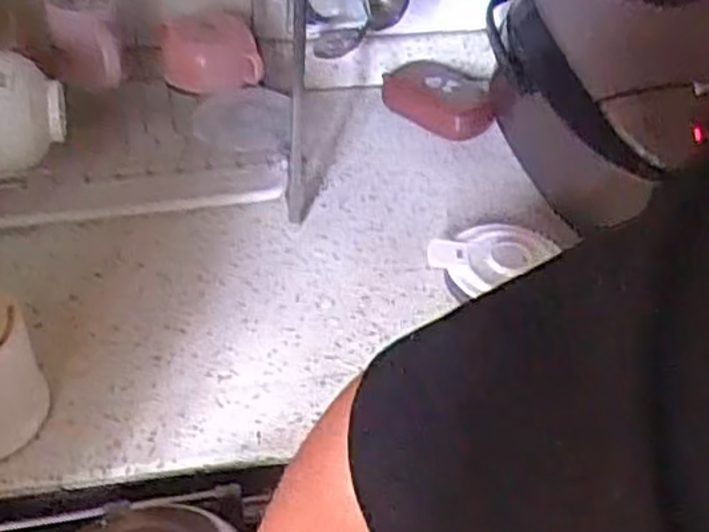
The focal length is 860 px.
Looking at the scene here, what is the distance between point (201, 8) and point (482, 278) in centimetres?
42.8

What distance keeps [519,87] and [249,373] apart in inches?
17.15

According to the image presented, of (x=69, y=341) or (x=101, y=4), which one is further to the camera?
(x=101, y=4)

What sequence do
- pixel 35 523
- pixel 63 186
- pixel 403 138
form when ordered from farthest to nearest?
pixel 403 138 → pixel 63 186 → pixel 35 523

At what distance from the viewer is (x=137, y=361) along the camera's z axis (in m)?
0.73

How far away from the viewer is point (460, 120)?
0.97 metres

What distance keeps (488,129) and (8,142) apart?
0.51m

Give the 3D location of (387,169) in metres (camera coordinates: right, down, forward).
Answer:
(0.036, -0.105, 0.944)

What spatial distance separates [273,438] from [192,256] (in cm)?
22.3

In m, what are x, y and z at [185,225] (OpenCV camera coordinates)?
(-0.167, -0.040, 0.843)

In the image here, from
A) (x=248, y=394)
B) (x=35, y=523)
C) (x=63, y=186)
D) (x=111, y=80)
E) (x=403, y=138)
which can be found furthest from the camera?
(x=403, y=138)

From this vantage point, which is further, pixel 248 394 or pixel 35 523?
pixel 248 394

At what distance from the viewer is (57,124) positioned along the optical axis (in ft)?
2.57

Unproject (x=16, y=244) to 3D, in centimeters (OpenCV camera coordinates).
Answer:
(-31.6, -2.1, 79.0)

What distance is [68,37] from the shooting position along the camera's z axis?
83.9 centimetres

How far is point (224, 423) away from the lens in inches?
27.08

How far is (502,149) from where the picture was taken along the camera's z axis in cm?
96.0

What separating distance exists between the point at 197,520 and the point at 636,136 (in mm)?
483

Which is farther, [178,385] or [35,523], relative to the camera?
[178,385]

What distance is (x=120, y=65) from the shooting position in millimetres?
875

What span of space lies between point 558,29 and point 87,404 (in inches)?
26.11

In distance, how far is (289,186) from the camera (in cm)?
86.0

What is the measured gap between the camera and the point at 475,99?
100.2 cm
